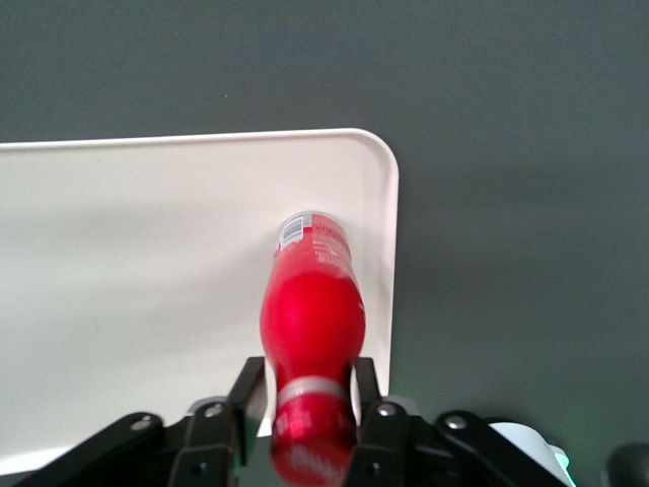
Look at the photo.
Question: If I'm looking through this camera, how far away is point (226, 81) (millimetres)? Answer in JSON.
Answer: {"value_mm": 240}

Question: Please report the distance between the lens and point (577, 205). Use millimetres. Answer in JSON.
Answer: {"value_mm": 308}

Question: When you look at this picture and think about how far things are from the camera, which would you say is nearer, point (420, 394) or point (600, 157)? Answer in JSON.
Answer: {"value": "point (600, 157)"}

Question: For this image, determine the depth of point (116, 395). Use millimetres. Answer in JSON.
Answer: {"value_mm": 324}

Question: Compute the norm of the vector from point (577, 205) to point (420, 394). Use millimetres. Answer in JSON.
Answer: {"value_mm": 214}

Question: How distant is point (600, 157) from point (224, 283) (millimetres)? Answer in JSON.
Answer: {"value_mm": 301}

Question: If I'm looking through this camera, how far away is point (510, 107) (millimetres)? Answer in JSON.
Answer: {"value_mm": 269}

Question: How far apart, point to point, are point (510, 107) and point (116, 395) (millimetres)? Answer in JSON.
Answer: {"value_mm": 380}

